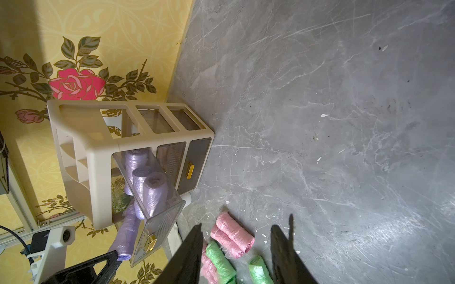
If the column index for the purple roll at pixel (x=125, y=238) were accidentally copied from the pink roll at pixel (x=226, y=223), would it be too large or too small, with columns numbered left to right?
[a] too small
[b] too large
[b]
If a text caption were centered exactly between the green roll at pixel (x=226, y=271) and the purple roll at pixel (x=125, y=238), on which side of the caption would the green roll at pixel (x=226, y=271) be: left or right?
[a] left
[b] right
[b]
